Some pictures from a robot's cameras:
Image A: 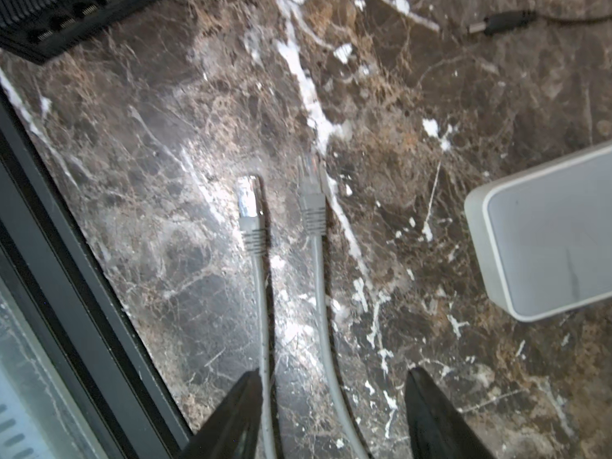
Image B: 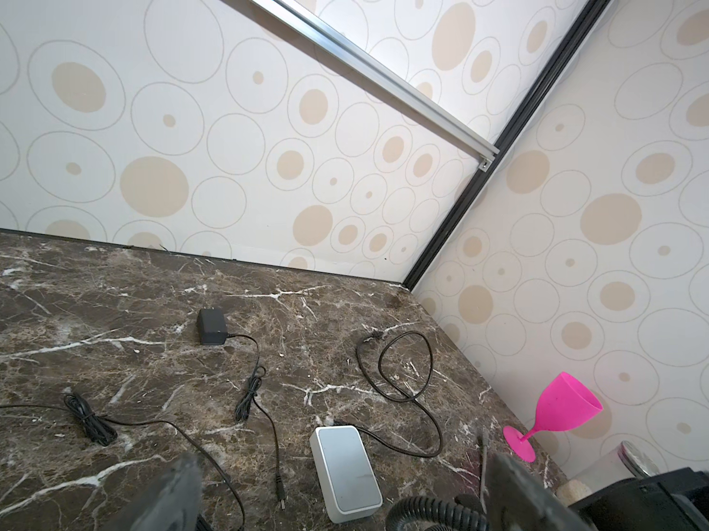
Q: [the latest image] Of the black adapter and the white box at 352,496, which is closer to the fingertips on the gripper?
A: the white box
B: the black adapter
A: A
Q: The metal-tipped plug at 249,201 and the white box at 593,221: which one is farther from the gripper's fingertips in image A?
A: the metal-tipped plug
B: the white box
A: B
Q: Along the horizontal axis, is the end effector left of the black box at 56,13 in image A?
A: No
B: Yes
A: A
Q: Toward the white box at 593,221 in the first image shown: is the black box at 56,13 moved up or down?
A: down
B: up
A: A
